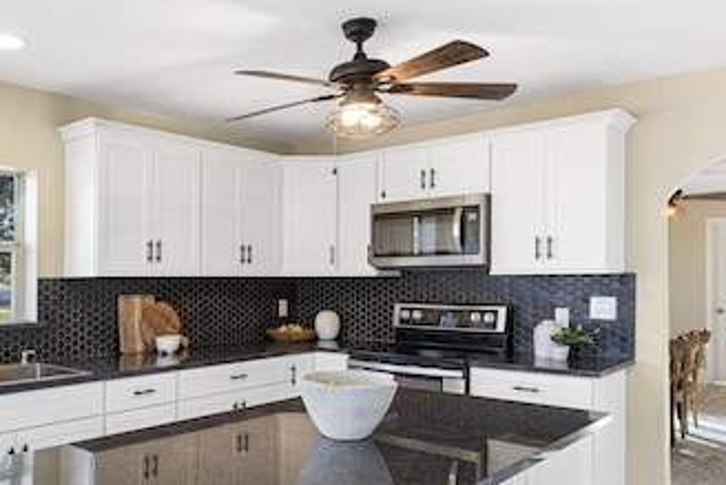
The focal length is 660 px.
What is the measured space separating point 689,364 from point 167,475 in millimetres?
5544

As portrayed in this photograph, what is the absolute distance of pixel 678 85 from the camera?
13.1 feet

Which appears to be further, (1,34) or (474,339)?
(474,339)

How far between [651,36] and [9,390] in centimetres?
329

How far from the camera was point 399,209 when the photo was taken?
442cm

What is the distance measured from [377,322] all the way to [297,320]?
72 cm

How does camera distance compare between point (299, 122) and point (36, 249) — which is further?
point (299, 122)

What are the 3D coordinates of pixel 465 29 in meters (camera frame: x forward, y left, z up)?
(3.05, -0.41, 0.91)

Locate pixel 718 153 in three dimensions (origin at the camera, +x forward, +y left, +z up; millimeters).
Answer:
(3886, -1782, 439)

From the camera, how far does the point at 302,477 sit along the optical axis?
1467 mm

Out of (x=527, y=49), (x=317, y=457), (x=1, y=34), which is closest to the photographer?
(x=317, y=457)

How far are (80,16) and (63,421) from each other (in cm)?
181

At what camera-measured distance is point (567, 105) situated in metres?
4.27

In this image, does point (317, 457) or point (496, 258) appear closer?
point (317, 457)

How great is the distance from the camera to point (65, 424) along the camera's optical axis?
2.84m

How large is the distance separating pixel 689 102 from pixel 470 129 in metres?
1.19

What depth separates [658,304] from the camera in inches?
157

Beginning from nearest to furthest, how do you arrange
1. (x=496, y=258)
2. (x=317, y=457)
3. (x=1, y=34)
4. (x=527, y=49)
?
(x=317, y=457) → (x=1, y=34) → (x=527, y=49) → (x=496, y=258)

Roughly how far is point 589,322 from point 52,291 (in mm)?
3148

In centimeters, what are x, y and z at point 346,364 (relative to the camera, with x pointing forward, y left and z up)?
(422, 12, -79)

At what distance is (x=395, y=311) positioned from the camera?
4.73m

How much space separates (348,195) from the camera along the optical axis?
4671 millimetres

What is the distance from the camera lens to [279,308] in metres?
5.15
